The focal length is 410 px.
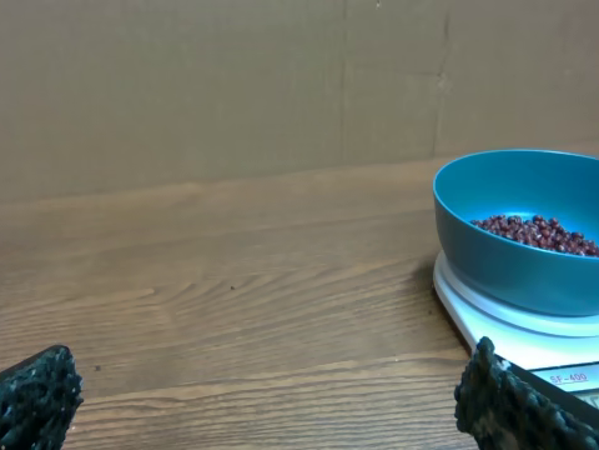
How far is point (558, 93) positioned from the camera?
63.0 cm

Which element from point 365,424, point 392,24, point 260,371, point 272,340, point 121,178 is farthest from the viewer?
point 121,178

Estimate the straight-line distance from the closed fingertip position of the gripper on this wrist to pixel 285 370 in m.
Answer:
0.218

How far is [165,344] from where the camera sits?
32.5cm

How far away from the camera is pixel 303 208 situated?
1.693 ft

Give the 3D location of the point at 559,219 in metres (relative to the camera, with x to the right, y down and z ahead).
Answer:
(0.229, -0.005, 0.368)

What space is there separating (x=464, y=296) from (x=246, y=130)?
0.384 meters

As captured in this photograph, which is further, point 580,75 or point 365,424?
point 580,75

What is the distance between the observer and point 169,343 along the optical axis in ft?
1.070

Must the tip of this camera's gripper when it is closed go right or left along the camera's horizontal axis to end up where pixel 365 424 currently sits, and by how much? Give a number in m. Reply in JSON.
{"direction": "right", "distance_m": 0.048}

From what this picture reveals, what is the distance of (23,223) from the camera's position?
51.2cm

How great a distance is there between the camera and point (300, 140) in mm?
603

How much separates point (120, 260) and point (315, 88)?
1.132 feet

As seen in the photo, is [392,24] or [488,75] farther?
[488,75]

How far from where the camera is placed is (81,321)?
1.145 feet

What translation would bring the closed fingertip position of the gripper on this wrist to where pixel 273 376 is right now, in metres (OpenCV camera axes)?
(-0.013, 0.077, 0.200)

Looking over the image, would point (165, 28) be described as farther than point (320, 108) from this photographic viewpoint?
No

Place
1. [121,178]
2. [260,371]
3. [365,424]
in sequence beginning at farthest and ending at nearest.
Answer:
[121,178]
[260,371]
[365,424]

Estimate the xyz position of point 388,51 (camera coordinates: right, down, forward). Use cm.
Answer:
(12.2, -23.8, 56.3)

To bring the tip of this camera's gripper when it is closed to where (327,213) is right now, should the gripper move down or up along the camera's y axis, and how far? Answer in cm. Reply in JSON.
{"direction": "up", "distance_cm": 4.8}

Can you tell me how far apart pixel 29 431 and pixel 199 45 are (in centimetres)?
52.6

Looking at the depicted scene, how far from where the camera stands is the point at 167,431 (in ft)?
0.852

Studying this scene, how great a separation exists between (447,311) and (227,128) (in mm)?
386

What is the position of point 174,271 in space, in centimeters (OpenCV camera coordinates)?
(-12.9, 4.8, 40.9)

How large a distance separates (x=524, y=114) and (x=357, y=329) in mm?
497

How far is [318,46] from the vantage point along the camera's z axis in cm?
54.5

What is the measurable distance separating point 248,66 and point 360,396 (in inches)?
17.16
